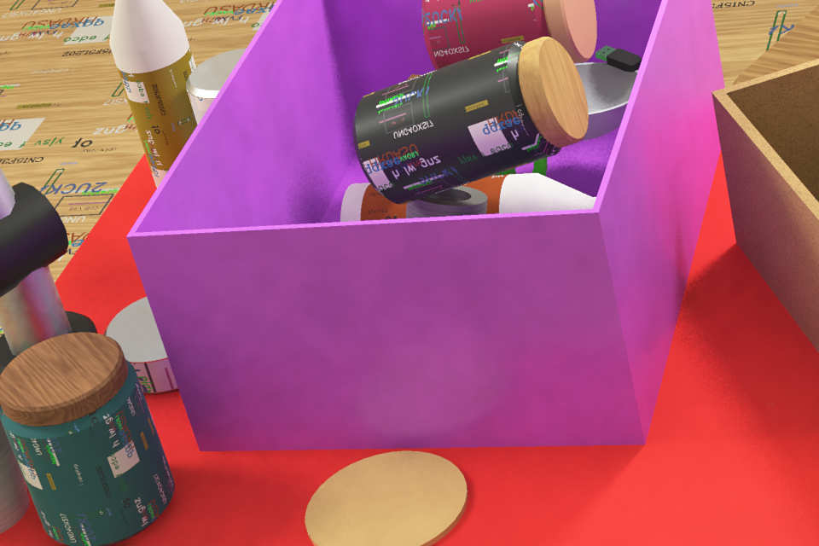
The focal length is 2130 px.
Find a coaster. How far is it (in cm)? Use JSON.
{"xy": [388, 502], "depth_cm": 131.3}
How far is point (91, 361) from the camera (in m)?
1.317
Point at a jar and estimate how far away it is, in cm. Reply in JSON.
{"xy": [470, 119], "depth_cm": 134.3}
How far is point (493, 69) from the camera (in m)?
1.340
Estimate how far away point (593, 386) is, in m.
1.295
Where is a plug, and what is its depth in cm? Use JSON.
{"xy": [619, 58], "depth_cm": 155.6}
